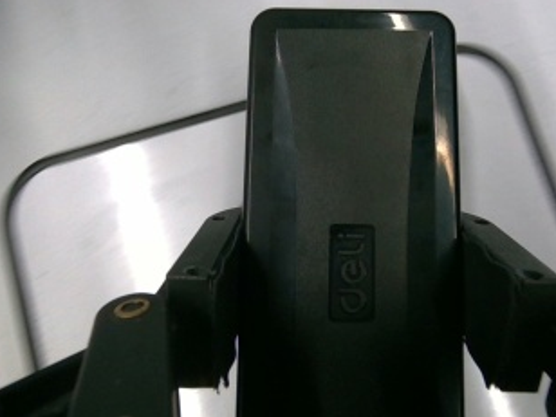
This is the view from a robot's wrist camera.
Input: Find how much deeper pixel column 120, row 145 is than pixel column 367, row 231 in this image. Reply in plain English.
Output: Estimated 47 millimeters.
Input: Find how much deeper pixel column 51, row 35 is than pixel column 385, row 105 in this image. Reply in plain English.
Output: Estimated 54 millimeters.
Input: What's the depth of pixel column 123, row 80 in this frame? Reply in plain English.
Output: 130 millimeters, roughly.
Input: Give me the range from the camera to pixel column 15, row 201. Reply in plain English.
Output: Looks like 125 millimeters.
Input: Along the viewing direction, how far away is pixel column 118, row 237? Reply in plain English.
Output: The depth is 121 millimeters.
